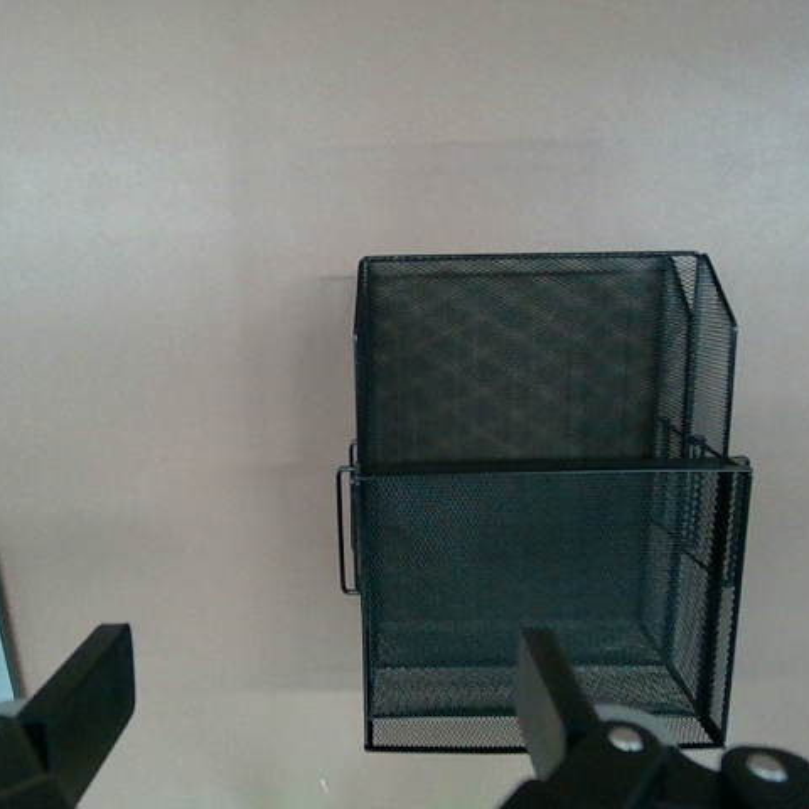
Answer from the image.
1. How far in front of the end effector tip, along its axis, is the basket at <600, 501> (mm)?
Roughly 389 mm ahead of the tips.
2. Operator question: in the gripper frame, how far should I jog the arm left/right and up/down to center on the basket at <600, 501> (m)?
It's 0.209 m to the right and 0.067 m down.
